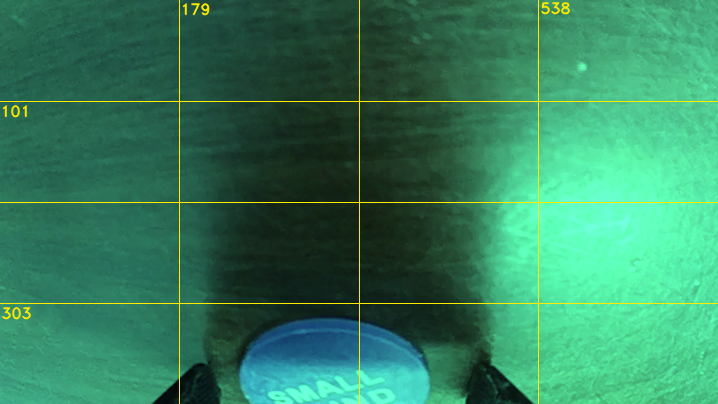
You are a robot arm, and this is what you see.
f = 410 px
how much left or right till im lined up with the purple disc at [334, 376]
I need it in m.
0.002 m left.
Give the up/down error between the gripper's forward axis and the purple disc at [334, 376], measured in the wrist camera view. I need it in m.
0.008 m up.
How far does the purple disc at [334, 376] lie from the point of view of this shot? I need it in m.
~0.088 m.
